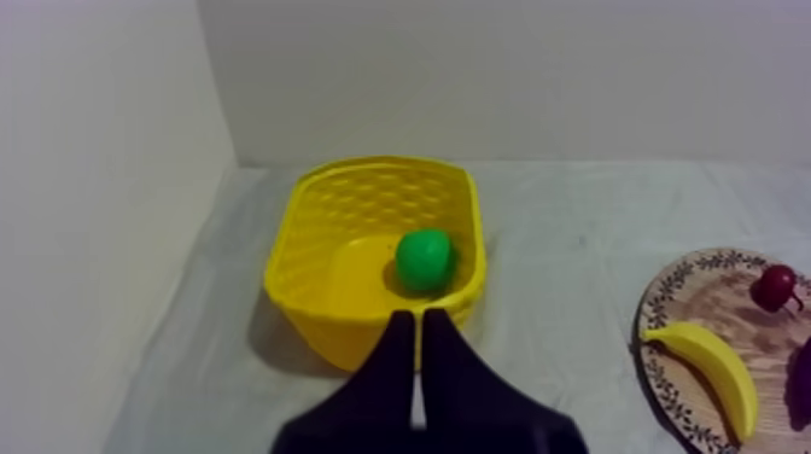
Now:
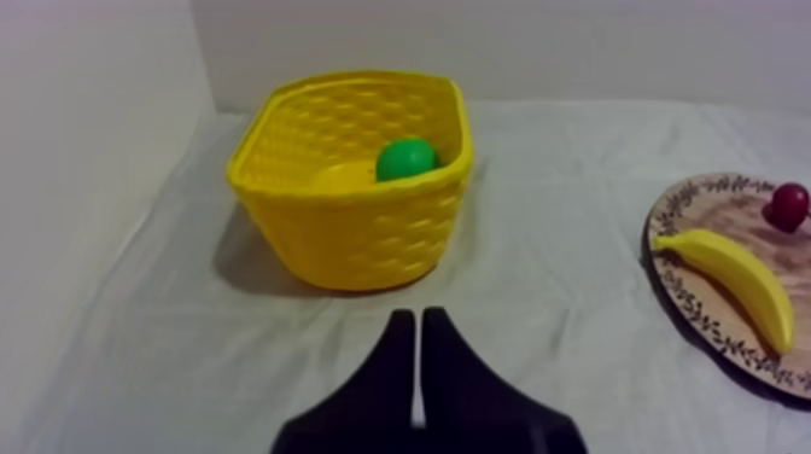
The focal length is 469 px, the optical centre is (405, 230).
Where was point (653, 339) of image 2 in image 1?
[631, 424]
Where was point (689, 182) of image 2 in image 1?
[684, 261]
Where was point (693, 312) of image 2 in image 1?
[669, 400]
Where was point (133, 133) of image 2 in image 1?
[162, 204]
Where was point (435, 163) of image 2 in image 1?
[449, 254]
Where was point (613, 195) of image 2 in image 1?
[612, 274]
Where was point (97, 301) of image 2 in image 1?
[141, 369]
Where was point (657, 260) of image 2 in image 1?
[643, 348]
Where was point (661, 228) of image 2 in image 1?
[652, 314]
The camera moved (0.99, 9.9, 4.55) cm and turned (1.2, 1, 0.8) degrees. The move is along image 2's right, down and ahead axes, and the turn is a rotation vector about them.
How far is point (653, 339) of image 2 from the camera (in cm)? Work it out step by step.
In image 1: (631, 424)
Lens distortion: too large to triangulate
Depth ≈ 32.4 cm
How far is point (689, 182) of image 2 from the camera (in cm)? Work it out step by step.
In image 1: (684, 261)
Lens distortion: too large to triangulate
Depth ≈ 46.2 cm
